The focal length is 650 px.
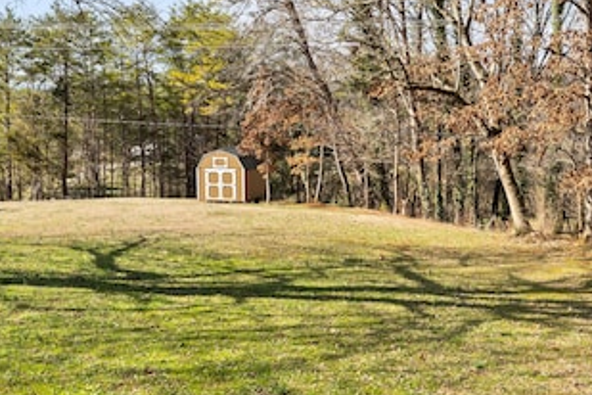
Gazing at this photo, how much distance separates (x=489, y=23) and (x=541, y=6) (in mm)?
1804

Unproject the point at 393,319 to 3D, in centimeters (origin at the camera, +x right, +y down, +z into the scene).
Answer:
(78, 95, 519)

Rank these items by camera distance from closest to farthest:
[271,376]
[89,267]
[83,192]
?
[271,376] < [89,267] < [83,192]

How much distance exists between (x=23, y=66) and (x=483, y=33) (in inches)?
735

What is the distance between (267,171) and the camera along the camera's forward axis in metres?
19.8

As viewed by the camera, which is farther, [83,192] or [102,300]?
[83,192]

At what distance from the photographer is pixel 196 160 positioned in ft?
87.8

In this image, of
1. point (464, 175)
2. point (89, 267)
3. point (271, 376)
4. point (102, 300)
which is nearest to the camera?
point (271, 376)

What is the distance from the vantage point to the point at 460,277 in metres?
7.16

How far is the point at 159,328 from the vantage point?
4812 millimetres

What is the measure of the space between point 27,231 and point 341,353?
712 centimetres

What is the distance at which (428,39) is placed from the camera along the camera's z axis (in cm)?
1558

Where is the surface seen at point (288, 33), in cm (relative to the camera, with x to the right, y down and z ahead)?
(-18, -404, 1572)

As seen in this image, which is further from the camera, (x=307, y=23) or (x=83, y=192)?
(x=83, y=192)

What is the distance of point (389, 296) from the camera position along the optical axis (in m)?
6.02

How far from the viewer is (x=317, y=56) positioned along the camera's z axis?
16.4m

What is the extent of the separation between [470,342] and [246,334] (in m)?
1.58

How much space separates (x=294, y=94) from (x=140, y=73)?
35.1ft

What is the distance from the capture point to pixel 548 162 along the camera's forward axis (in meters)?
14.9

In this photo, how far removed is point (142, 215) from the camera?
43.4 ft

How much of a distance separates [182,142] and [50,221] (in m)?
14.9

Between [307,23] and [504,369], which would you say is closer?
[504,369]

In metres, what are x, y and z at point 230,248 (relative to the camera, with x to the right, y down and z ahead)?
(-0.83, 0.64, 8.67)
